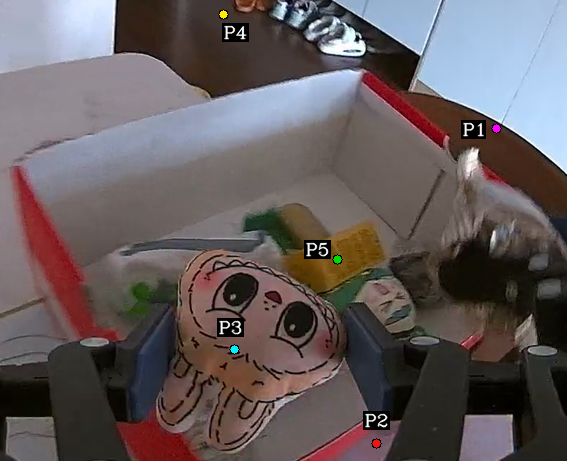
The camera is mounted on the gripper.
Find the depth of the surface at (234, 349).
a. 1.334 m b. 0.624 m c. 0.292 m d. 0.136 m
d.
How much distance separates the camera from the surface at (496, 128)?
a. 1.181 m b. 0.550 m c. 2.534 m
b.
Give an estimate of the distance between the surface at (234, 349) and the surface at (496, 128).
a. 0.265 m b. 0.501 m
b.
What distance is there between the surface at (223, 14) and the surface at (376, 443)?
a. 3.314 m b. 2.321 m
b.
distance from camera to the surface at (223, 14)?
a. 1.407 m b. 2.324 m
b.
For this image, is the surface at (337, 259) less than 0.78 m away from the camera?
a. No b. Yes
b.
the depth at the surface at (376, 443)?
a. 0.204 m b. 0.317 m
b.
